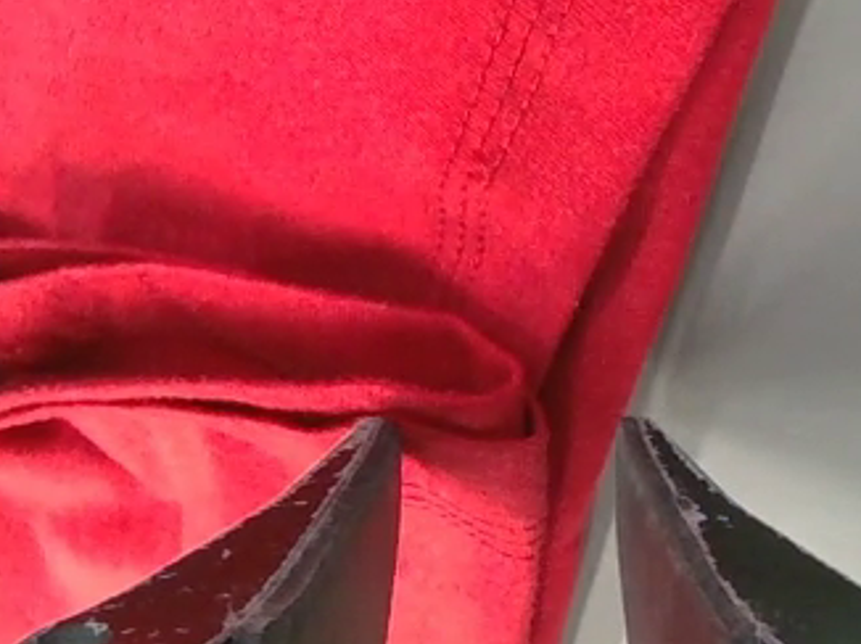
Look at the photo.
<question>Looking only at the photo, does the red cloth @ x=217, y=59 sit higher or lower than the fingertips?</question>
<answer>Higher</answer>
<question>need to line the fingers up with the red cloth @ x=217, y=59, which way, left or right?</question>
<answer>Left</answer>
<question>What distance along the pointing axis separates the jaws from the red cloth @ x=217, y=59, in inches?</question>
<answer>1.8 in</answer>
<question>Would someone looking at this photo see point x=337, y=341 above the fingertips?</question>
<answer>Yes</answer>
